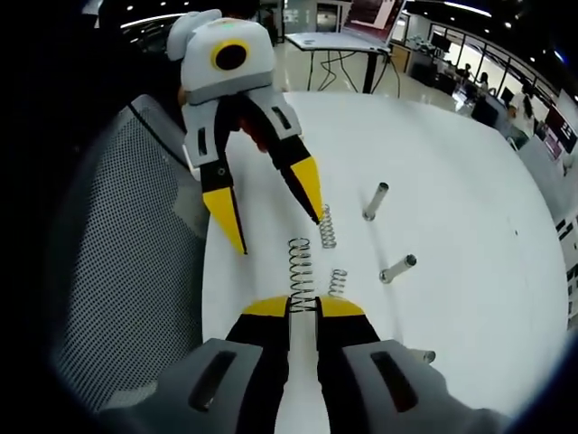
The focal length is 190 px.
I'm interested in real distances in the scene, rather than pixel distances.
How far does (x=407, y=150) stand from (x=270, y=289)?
1.125 ft

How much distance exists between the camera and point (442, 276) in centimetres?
18.2

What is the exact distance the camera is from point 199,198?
255 millimetres

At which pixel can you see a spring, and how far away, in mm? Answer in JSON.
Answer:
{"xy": [301, 271], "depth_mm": 198}

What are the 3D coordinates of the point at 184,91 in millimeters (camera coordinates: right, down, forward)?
(-85, -93, 105)

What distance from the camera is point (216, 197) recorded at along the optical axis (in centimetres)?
12.4

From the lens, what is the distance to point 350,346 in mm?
56

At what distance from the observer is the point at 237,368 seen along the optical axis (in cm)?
4.4

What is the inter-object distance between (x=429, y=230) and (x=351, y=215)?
0.388ft

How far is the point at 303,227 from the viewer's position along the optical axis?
22.8 cm

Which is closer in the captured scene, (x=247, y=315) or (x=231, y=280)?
(x=247, y=315)

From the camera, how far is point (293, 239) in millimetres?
216

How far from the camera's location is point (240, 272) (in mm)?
198

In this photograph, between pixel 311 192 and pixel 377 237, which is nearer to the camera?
pixel 311 192

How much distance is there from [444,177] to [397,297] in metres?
0.256

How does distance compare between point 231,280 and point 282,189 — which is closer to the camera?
point 231,280

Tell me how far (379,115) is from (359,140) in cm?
14.6

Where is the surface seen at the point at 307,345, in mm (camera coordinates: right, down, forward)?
(11, 127, 154)
